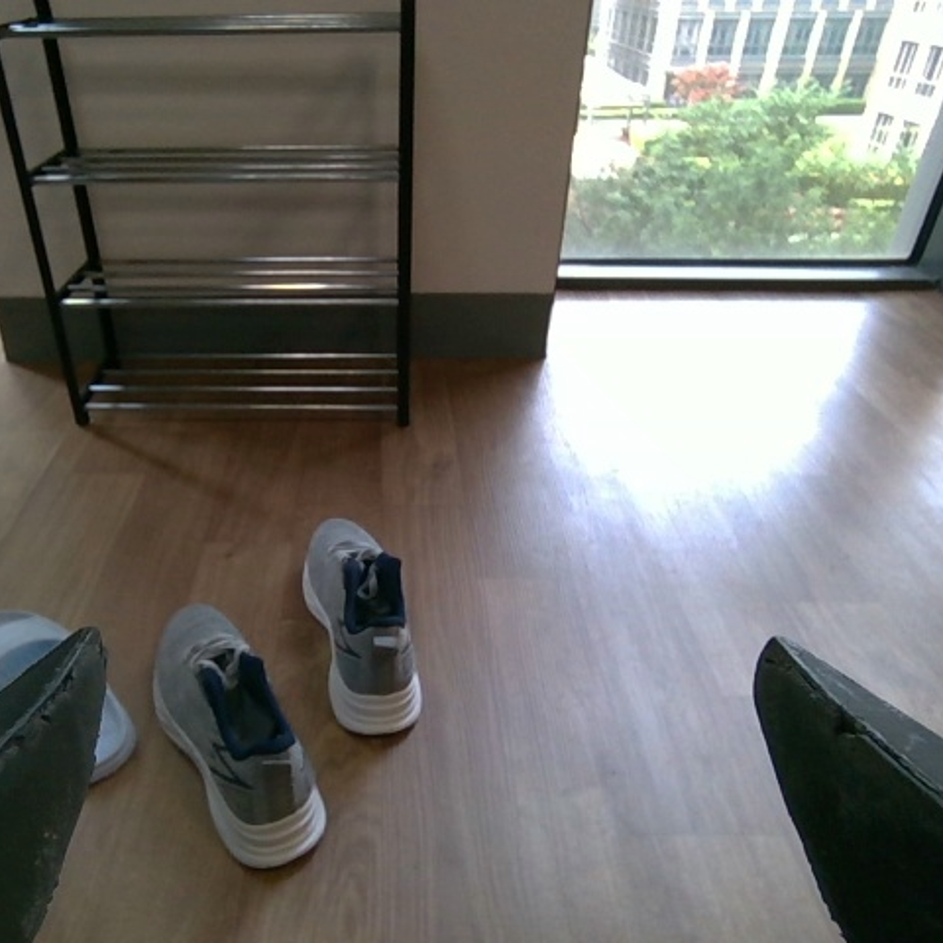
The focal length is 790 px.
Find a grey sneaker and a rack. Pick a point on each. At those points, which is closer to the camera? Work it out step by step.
Grey sneaker: pixel (217, 706), depth ≈ 57.8 cm
Rack: pixel (277, 382), depth ≈ 131.9 cm
Depths: 57.8 < 131.9
Answer: grey sneaker
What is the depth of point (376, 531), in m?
0.977
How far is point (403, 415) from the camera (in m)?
1.210
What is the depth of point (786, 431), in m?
1.205
